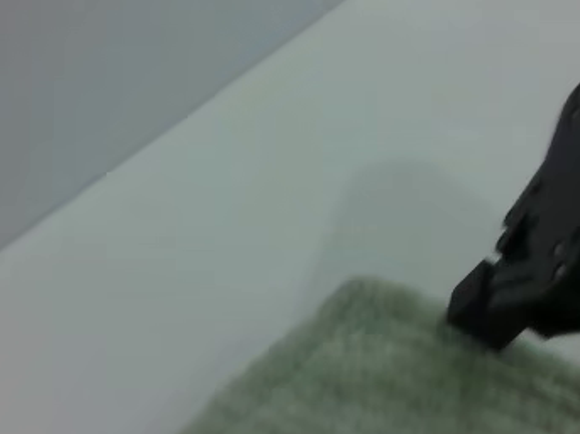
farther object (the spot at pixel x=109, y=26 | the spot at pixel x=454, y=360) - The spot at pixel x=109, y=26
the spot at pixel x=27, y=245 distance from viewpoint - 41 centimeters
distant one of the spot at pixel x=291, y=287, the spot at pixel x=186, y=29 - The spot at pixel x=186, y=29
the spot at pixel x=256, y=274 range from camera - 38 centimeters
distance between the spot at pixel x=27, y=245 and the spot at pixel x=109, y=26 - 9 centimeters
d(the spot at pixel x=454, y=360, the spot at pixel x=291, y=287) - 7 centimeters
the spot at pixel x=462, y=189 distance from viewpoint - 40 centimeters
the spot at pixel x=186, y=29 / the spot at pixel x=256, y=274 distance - 13 centimeters
